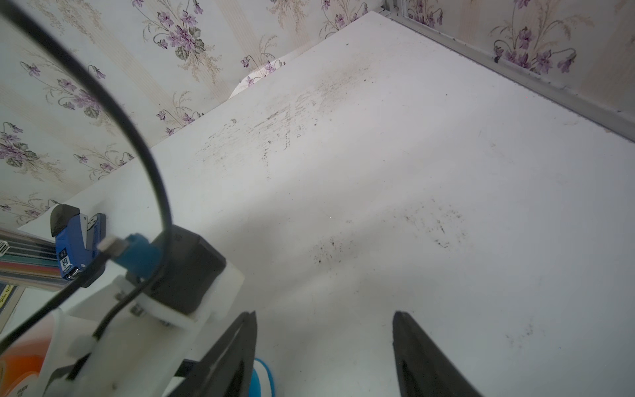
### Camera-wise, the spot at pixel column 287, row 178 or the spot at pixel column 475, row 51, which is closer?
A: the spot at pixel column 287, row 178
B: the spot at pixel column 475, row 51
A

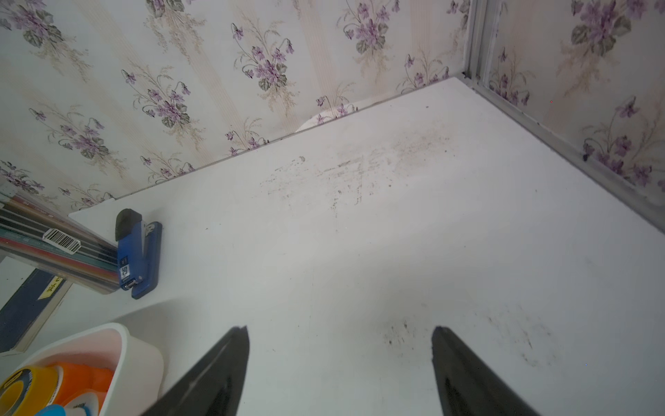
### Camera-wise, the spot at pixel column 203, row 322 or the spot at pixel column 484, row 25, which is closer?
A: the spot at pixel column 203, row 322
B: the spot at pixel column 484, row 25
A

